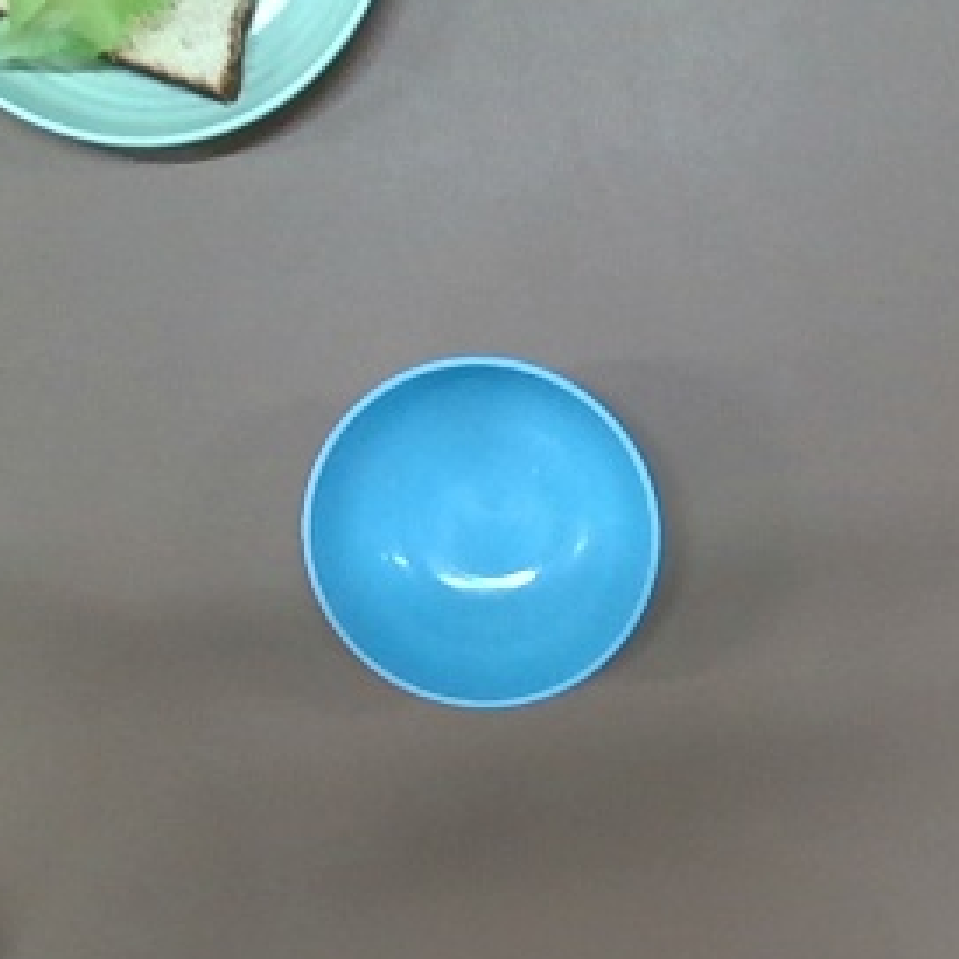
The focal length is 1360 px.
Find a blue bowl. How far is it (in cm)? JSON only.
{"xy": [477, 509], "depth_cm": 54.7}
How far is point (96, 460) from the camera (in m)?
0.549
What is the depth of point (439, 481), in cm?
54.1
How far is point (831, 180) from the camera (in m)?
0.529
